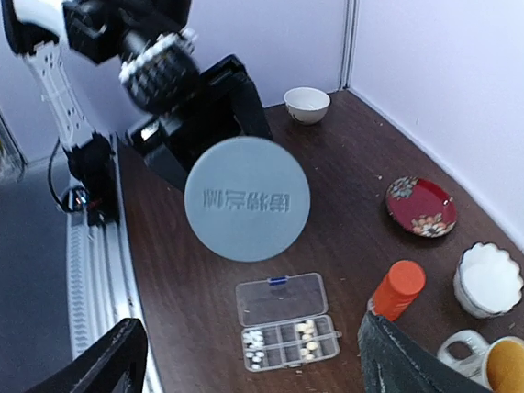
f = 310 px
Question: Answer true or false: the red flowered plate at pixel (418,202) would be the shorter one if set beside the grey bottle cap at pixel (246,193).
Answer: False

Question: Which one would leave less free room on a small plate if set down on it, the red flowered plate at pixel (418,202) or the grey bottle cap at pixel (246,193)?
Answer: The red flowered plate

